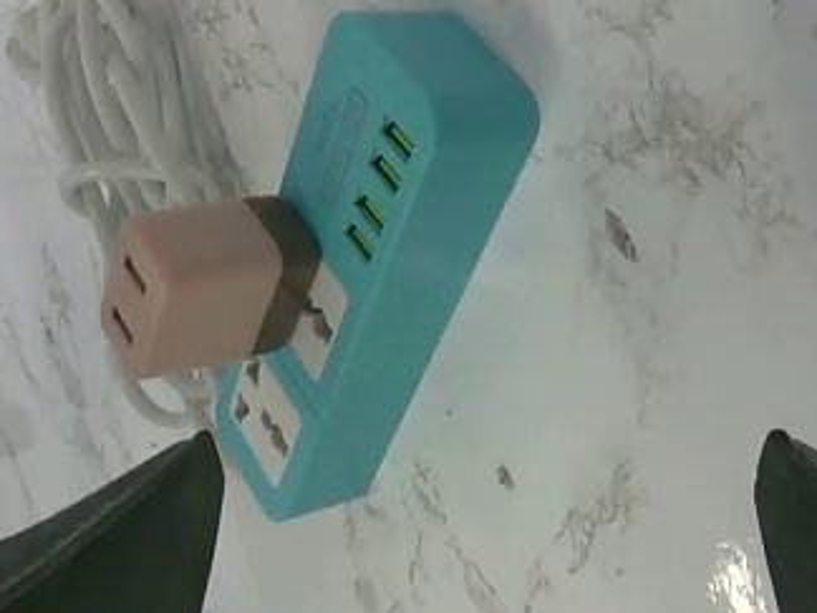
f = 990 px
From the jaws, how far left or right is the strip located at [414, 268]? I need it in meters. Should be 0.018 m to the left.
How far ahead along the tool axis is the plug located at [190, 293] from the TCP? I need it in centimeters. 7.8 cm forward.
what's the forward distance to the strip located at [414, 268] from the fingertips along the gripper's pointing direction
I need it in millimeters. About 87 mm.
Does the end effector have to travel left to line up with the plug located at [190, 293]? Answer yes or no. yes
